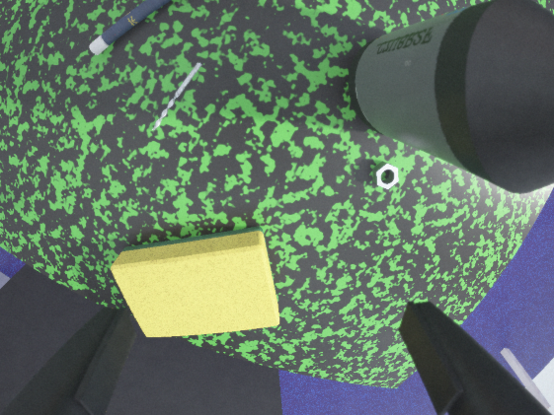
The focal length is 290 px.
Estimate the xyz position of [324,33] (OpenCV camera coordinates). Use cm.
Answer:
(3.0, -10.8, 15.9)

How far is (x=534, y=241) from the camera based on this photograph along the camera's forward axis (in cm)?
137.3

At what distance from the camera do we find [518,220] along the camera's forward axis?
22.5cm

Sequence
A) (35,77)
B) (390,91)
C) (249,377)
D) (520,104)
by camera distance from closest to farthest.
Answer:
(520,104), (390,91), (35,77), (249,377)

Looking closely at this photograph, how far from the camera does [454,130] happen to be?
7.9 cm

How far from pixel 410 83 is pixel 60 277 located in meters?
0.298

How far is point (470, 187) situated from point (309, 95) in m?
0.153

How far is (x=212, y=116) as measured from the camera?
0.575ft

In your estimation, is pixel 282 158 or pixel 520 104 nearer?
pixel 520 104

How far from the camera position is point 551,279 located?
1557 mm

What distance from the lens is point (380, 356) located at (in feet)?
0.904

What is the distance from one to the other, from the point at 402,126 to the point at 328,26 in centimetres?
8.8

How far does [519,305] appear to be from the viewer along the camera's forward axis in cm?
160.0

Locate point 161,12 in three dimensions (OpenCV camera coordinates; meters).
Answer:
(-0.072, -0.122, 0.146)

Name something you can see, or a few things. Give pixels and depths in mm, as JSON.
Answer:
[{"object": "nut", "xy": [391, 175], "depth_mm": 194}, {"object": "bottle", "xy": [482, 92], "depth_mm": 63}, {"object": "sponge", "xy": [199, 284], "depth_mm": 187}, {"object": "pen", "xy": [152, 6], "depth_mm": 137}]

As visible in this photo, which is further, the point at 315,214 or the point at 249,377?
the point at 249,377

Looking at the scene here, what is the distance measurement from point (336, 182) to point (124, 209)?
15.2 centimetres

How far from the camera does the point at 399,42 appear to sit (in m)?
0.107
